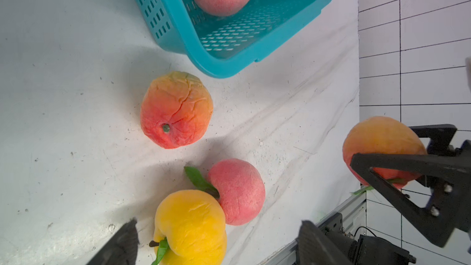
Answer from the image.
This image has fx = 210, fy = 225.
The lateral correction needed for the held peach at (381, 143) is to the right.
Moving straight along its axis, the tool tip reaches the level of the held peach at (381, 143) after 0.10 metres.
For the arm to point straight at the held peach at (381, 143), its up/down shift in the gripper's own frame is 0.03 metres down.
